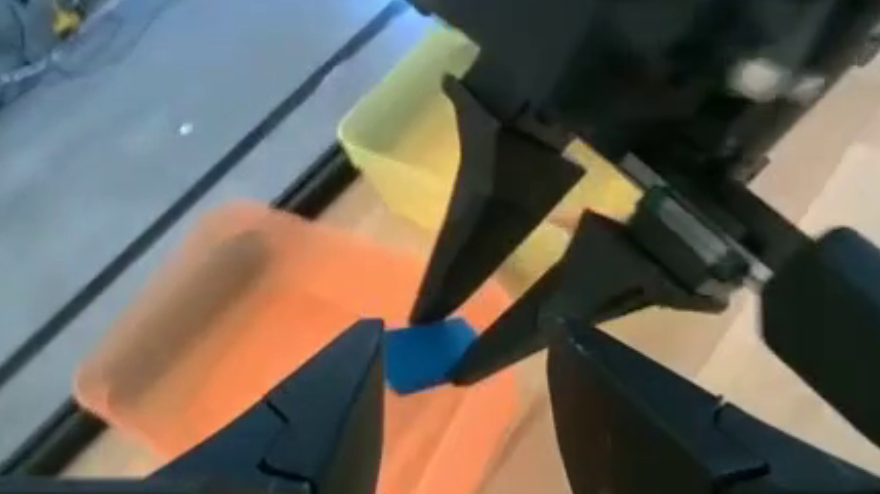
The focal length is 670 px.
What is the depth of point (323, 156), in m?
0.446
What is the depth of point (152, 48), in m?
2.614
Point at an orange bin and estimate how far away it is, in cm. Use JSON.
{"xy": [271, 279], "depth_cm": 41.0}
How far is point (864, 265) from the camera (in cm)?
13.7
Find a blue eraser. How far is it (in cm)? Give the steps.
Pixel: (427, 347)
Endpoints: (424, 324), (436, 384)
Apparent size = sqrt((436 - 424)**2 + (384 - 324)**2) = 61 px
Physical size ~ 2.0 cm
Distance from the camera = focal length * physical size / apparent size = 670 * 2.0 / 61 = 22.0 cm
